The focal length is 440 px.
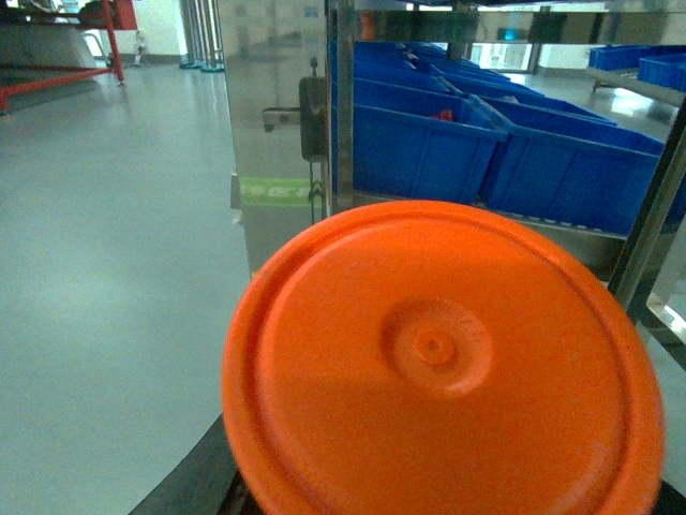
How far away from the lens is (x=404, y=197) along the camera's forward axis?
84.0 centimetres

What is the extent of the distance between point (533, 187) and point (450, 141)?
0.20 meters

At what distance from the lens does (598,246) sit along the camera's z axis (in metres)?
0.87

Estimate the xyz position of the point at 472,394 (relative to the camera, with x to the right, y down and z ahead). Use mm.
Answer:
(21, 22, 74)

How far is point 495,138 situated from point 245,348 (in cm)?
81.1

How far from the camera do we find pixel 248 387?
73 mm

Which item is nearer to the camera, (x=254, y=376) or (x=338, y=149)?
(x=254, y=376)

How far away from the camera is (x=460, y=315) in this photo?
7.9 cm

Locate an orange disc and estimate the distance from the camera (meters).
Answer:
[440,366], 0.076 meters

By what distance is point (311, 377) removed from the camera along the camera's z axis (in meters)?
0.07

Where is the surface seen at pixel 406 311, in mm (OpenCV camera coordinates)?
(10, 8, 79)

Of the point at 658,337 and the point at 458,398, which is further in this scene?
the point at 658,337

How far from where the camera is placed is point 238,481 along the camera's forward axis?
7.3 centimetres

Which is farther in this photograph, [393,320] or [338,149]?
[338,149]

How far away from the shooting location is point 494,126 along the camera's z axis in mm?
831

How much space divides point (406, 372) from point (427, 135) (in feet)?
2.56

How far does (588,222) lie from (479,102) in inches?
14.07

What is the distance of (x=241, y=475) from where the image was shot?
0.07m
